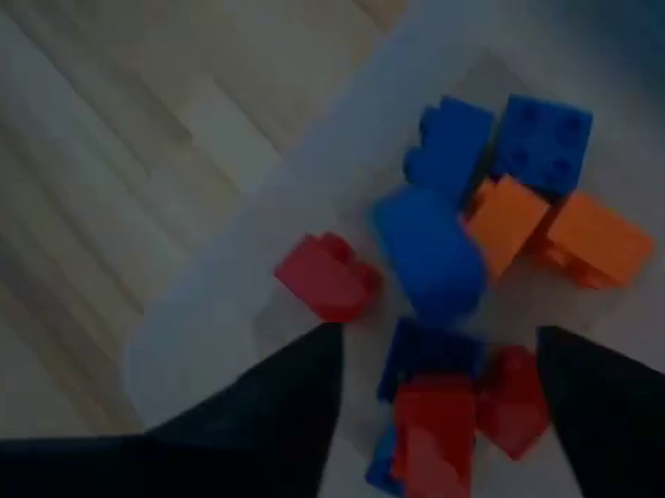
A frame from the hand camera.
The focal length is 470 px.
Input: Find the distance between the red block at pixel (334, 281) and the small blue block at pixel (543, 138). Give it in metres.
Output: 0.090 m
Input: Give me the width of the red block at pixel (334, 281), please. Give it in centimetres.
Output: 3.2 cm
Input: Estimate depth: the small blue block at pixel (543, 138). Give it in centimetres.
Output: 16.7 cm
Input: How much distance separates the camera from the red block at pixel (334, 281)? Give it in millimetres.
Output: 160 mm
